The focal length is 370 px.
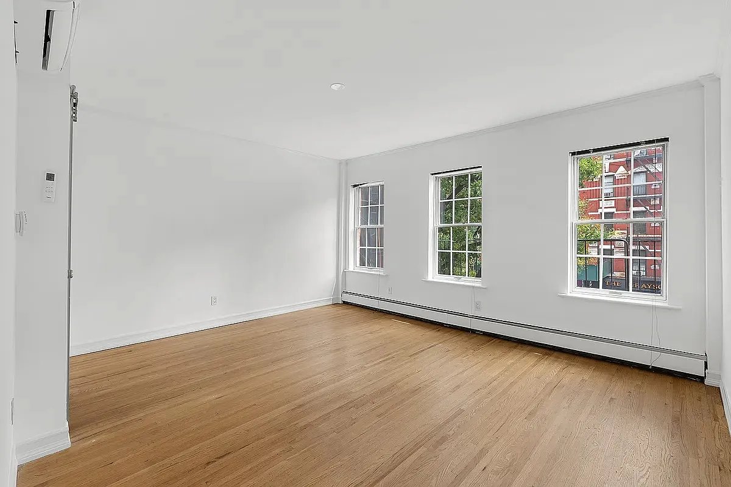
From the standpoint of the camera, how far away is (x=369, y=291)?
6426 millimetres

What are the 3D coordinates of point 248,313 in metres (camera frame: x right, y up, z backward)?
(-1.72, -1.03, -5.50)

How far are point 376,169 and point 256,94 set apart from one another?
9.62 ft

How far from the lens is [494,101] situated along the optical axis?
3.85 m

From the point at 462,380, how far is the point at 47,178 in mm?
3350

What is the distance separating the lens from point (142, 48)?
2.81 m

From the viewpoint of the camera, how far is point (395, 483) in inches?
76.9

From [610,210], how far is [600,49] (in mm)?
1806

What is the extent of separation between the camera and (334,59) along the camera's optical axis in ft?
9.77

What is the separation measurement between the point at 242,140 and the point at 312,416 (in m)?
4.09

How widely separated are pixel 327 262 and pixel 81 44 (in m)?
4.53

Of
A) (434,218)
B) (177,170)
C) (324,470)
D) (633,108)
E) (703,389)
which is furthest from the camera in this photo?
(434,218)

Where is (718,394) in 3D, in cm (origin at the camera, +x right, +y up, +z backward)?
(285, -122, -303)

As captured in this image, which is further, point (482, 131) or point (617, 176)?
point (482, 131)

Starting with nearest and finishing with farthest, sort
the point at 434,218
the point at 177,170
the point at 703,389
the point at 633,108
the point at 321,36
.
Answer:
the point at 321,36, the point at 703,389, the point at 633,108, the point at 177,170, the point at 434,218

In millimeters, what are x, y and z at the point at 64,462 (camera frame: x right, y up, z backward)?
(-1693, -1234, -2105)

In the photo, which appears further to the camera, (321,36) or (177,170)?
(177,170)

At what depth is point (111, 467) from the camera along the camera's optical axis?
81.4 inches

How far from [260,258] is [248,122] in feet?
6.61

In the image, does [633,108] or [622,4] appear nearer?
[622,4]

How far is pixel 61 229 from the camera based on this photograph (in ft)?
7.37

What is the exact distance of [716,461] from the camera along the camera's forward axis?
7.03 feet

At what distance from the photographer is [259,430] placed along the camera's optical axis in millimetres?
2465
